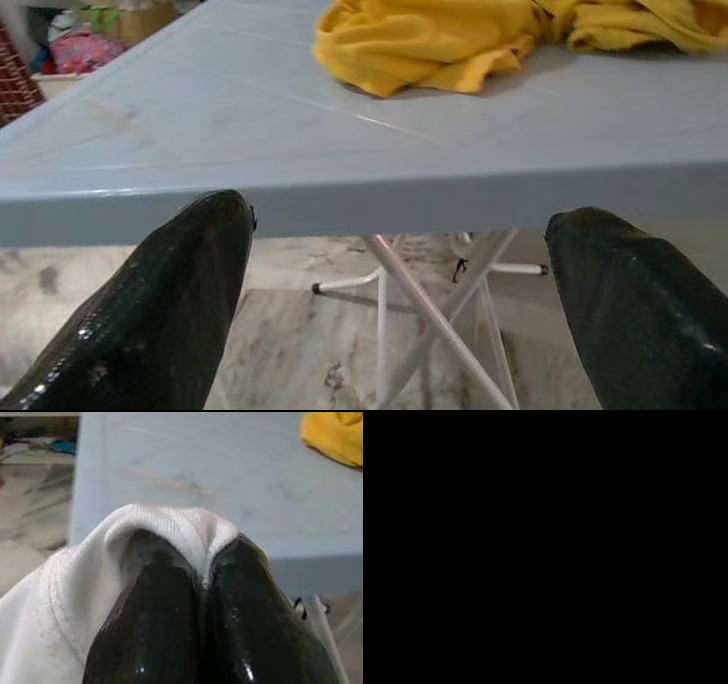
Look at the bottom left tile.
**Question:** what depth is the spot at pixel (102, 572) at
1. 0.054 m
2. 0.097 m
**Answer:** 2

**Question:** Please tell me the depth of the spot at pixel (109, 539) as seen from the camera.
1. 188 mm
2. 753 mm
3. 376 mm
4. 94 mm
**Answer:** 4

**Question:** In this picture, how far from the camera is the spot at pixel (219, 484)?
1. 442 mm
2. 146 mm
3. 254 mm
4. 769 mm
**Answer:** 1

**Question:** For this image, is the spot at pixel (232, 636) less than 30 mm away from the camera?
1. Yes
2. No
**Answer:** 2

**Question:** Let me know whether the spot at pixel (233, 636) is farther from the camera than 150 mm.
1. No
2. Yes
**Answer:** 1

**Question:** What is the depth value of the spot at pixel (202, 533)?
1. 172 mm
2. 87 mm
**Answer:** 2

